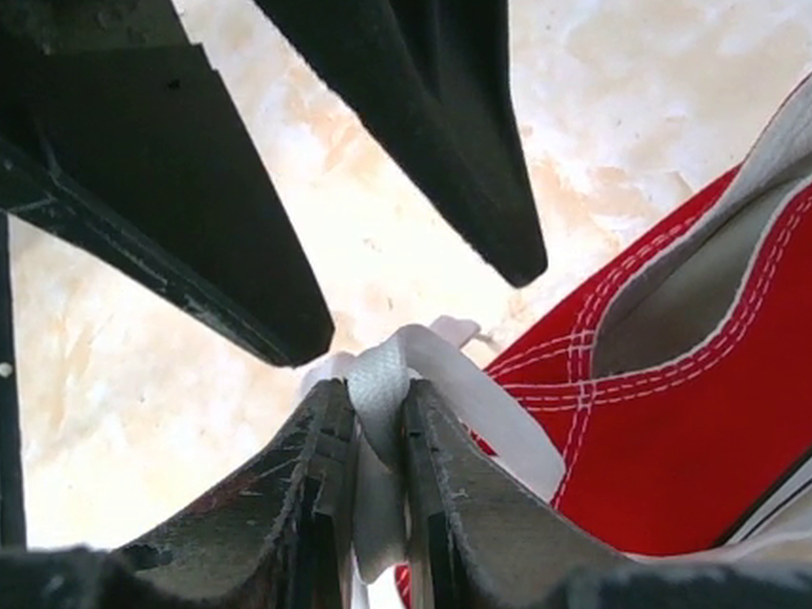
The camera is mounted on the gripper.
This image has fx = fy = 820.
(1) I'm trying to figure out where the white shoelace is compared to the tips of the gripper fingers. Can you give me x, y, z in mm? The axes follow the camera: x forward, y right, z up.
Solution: [-4, 7, 8]
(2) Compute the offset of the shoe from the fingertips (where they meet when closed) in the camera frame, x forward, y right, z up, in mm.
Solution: [21, 79, 9]
